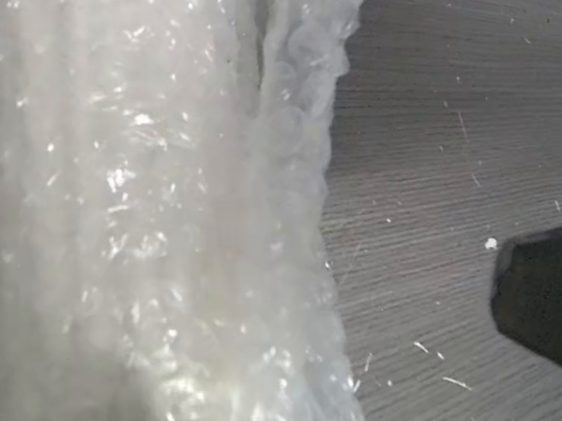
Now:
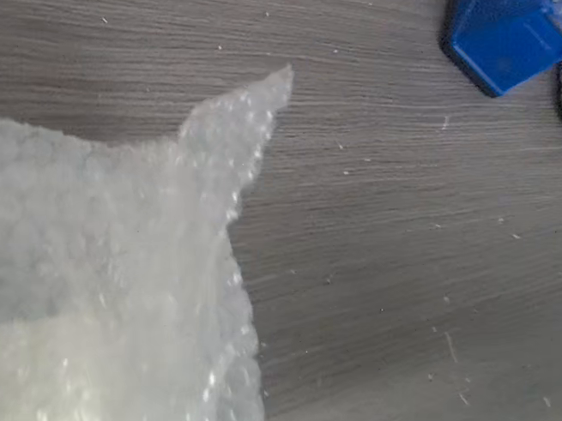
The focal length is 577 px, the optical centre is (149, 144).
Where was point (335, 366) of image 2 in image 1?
[341, 107]
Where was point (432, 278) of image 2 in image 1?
[443, 52]
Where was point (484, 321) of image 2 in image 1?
[496, 111]
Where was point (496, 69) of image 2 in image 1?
out of view
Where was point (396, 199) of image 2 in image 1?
out of view
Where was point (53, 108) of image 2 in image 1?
out of view
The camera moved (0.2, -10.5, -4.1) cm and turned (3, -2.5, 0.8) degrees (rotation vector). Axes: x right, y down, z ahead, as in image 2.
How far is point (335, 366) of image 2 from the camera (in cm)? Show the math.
Same point in image 1: (341, 107)
Lens distortion: small, but non-square pixels can throw off triangulation
Depth ≈ 28.3 cm
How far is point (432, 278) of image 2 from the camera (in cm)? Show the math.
Same point in image 1: (443, 52)
Lens distortion: small, but non-square pixels can throw off triangulation
Depth ≈ 33.8 cm
